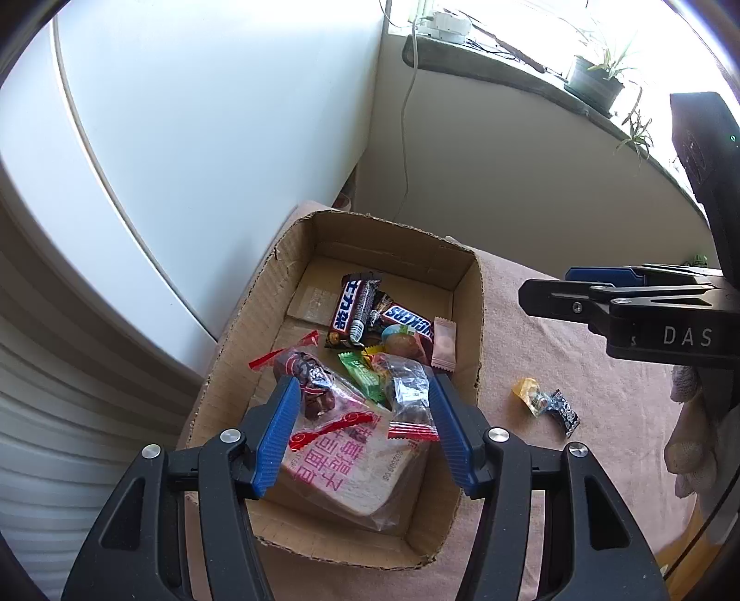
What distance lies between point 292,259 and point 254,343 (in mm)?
86

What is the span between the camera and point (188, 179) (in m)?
0.146

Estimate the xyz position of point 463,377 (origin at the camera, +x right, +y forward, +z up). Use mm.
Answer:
(75, 201, -54)

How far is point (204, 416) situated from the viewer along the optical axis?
153 millimetres

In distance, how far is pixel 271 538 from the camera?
11.8cm

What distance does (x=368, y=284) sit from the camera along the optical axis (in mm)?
243

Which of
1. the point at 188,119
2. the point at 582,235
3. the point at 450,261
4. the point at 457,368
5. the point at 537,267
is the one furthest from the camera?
the point at 537,267

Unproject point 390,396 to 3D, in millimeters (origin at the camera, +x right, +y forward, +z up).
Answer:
(17, 176, -58)

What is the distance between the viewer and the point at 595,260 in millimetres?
689

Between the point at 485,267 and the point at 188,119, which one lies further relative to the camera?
the point at 485,267

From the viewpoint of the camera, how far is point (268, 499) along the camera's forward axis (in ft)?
0.563

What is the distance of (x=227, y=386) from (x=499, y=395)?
234 millimetres

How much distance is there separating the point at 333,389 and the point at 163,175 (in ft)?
0.551

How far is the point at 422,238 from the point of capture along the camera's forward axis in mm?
246

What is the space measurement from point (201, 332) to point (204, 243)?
7.3 cm

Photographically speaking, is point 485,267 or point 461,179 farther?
point 461,179

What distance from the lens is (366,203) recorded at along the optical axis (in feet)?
2.609
